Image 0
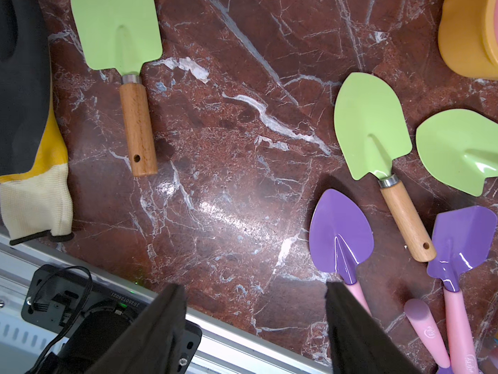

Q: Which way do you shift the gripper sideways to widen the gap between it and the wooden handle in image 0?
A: right
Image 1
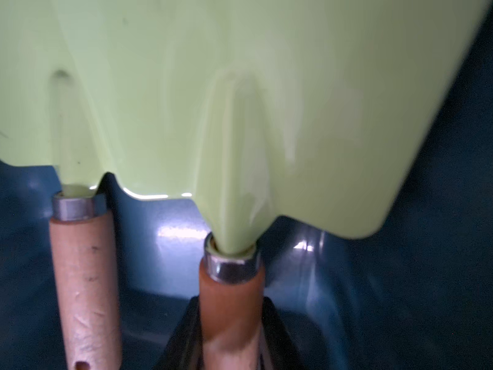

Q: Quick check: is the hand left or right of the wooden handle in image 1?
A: right
